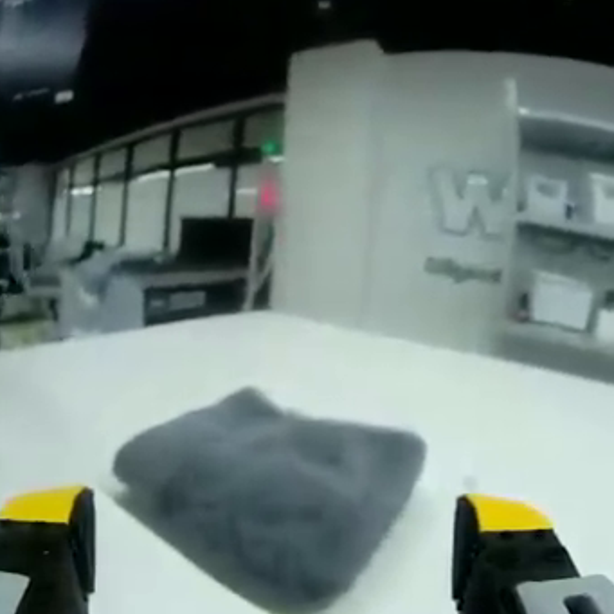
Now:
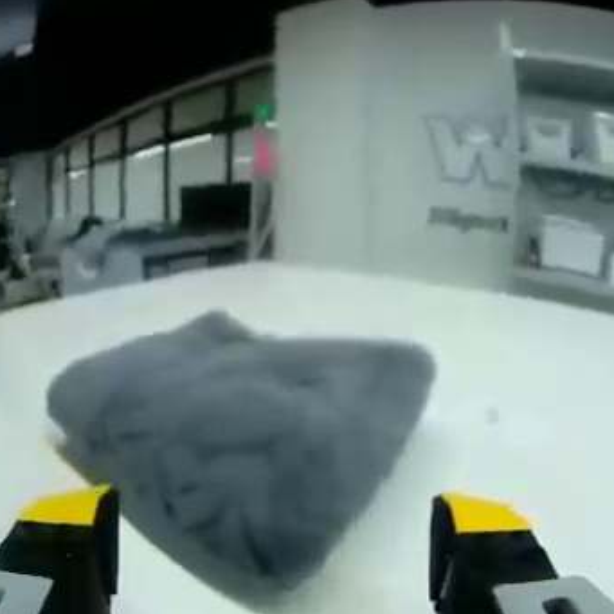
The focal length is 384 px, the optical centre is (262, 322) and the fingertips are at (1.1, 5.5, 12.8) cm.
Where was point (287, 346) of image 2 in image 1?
[309, 424]
